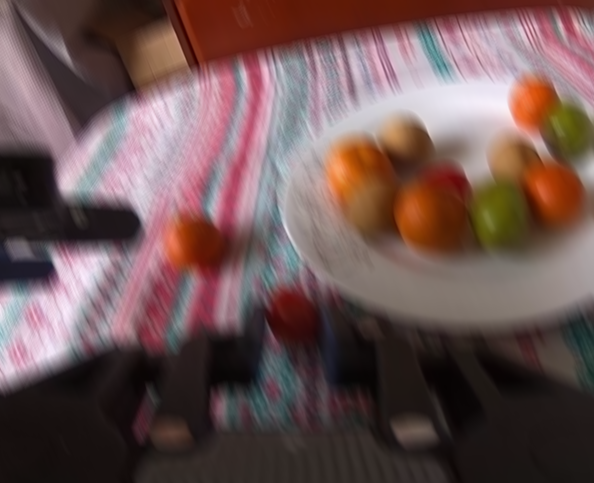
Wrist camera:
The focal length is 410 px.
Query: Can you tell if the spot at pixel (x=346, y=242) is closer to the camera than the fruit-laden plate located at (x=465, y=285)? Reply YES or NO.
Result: NO
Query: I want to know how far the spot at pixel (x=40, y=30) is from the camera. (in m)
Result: Around 0.413 m.
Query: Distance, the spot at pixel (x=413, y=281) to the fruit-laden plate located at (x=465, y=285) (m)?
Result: Approximately 0.022 m.
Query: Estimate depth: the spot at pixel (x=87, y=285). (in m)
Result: I'd say 0.229 m.
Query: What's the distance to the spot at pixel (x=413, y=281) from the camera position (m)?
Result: The depth is 0.164 m.
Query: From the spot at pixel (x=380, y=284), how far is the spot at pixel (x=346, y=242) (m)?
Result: 0.031 m
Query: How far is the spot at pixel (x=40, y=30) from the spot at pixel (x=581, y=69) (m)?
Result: Best guess: 0.604 m.
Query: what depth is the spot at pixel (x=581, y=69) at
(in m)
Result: Close to 0.257 m.
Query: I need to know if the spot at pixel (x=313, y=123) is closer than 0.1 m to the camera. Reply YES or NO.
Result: NO
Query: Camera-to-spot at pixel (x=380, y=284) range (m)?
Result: Approximately 0.165 m.
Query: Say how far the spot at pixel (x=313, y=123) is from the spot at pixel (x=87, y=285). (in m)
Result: It's about 0.187 m.
